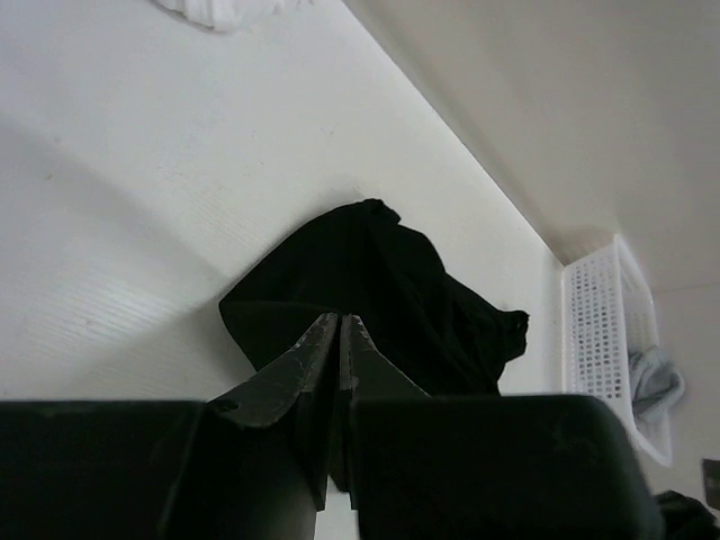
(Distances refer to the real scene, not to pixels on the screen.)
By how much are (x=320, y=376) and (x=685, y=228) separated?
2.766ft

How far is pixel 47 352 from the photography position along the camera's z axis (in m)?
0.232

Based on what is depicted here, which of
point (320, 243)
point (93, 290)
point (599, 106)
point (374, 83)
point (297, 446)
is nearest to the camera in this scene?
point (297, 446)

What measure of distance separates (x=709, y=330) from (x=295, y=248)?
0.847 m

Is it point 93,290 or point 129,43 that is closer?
point 93,290

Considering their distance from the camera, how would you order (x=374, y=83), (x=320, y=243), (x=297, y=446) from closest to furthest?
(x=297, y=446) → (x=320, y=243) → (x=374, y=83)

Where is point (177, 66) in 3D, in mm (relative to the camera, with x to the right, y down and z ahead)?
(-129, -154, 320)

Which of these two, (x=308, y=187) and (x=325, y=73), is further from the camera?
(x=325, y=73)

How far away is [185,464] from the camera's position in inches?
1.30

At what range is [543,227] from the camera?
2.575 ft

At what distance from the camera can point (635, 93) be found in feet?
1.762

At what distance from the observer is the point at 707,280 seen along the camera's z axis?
824 millimetres

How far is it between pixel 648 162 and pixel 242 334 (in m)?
0.628

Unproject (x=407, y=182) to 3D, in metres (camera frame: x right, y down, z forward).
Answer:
(0.065, -0.108, 0.506)

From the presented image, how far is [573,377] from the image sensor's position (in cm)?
70.1

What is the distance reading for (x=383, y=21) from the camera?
530mm

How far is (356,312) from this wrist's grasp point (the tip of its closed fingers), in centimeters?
24.4

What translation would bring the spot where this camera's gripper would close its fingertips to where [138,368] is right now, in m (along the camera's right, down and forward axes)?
(-0.123, 0.039, 0.113)

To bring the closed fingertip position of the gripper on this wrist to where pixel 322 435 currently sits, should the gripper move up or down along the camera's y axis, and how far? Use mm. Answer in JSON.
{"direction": "down", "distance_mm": 21}

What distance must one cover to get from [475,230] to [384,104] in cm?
21.3

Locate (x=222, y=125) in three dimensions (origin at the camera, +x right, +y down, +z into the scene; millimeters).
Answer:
(-101, -117, 339)

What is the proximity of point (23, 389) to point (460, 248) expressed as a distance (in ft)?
1.543

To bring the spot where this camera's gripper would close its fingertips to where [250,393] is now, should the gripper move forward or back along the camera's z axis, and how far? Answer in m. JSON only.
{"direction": "back", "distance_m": 0.068}

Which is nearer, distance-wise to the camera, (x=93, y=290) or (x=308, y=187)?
(x=93, y=290)

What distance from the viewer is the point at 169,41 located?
32.0cm

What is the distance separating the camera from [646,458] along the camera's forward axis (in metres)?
0.776

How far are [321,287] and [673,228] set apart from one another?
0.673 m
